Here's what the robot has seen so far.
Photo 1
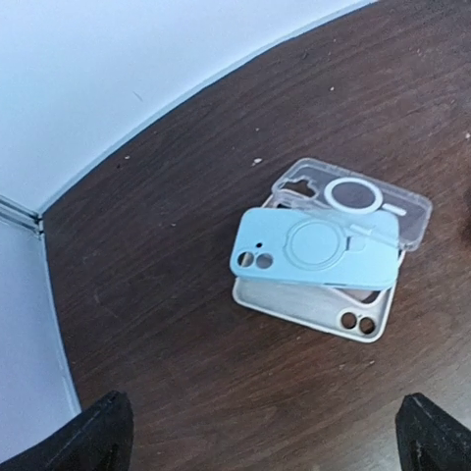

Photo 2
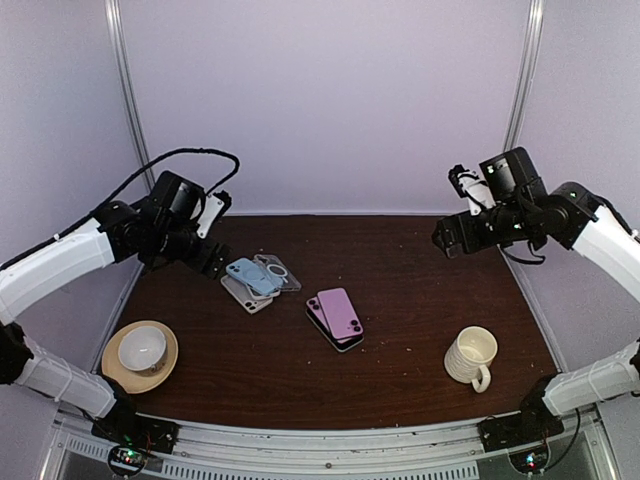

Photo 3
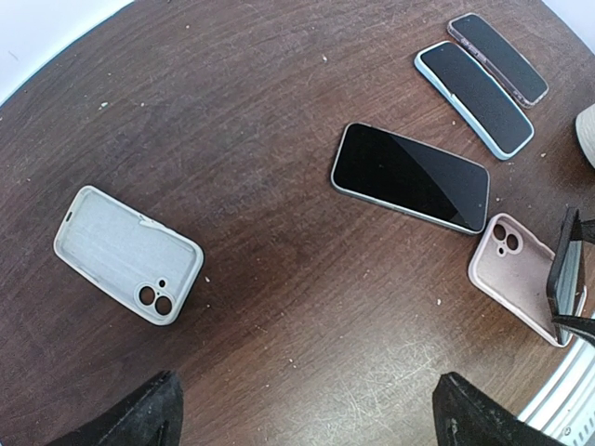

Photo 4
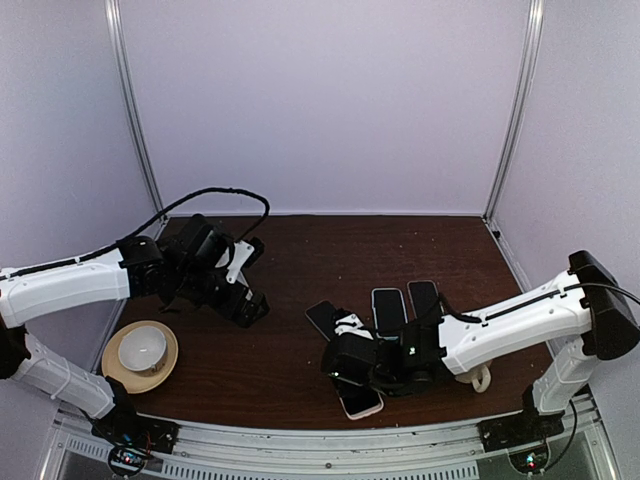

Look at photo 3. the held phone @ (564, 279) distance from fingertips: 0.202 m.
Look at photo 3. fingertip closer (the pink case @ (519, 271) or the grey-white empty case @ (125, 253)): The grey-white empty case.
